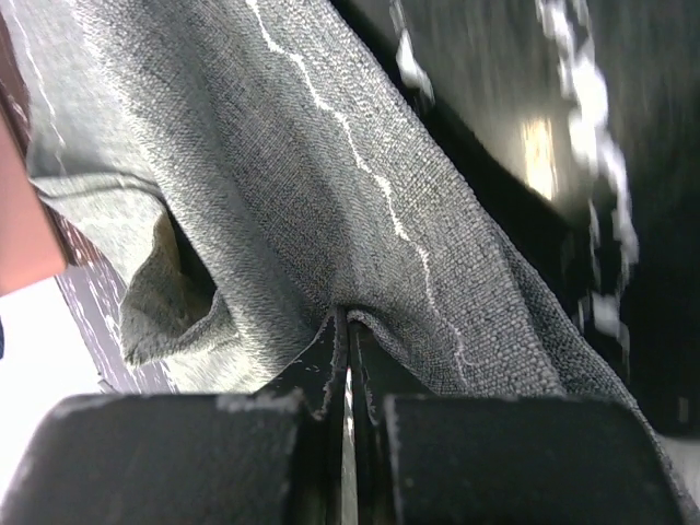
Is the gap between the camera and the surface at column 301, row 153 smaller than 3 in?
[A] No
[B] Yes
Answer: A
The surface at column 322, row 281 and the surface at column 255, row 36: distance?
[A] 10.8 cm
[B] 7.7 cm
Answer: B
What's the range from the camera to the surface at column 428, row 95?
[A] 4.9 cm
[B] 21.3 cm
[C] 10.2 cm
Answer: C
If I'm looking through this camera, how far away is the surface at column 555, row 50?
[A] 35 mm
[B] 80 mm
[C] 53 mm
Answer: B
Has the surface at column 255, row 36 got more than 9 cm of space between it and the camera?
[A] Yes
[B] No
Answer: A
